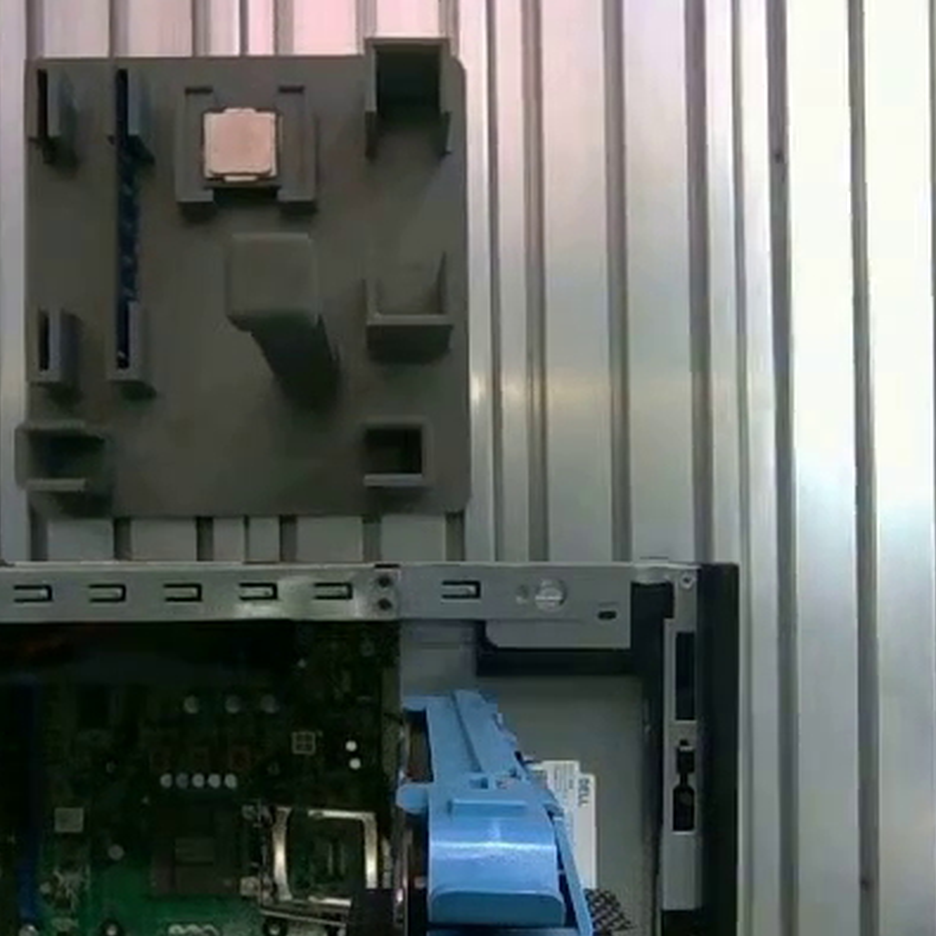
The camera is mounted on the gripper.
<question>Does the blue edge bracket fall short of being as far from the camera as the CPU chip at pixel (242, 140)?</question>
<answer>yes</answer>
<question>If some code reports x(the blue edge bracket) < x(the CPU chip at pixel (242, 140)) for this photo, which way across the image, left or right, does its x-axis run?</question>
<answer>left</answer>
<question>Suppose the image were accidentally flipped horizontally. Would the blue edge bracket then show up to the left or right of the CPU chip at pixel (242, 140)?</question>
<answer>left</answer>
